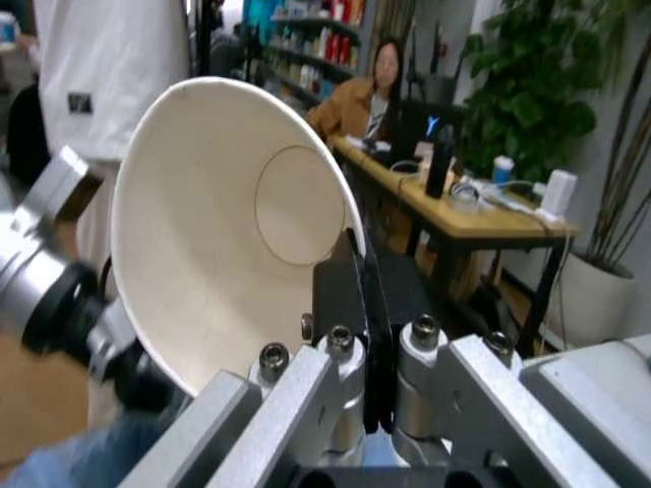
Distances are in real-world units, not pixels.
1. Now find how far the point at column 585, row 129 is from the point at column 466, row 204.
1575 mm
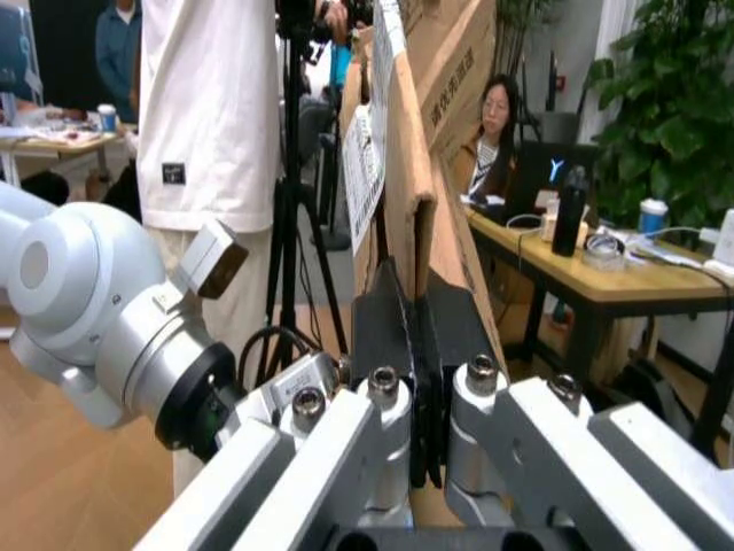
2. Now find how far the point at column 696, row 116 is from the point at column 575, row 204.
1478 mm
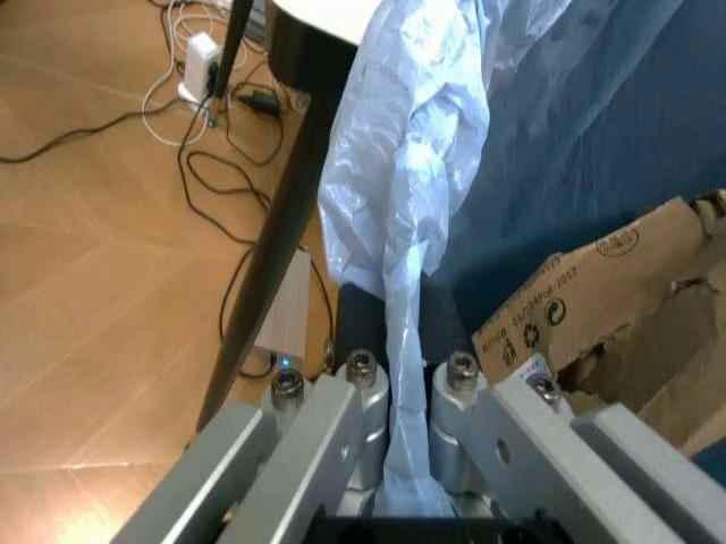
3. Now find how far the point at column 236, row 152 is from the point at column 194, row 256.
336 mm
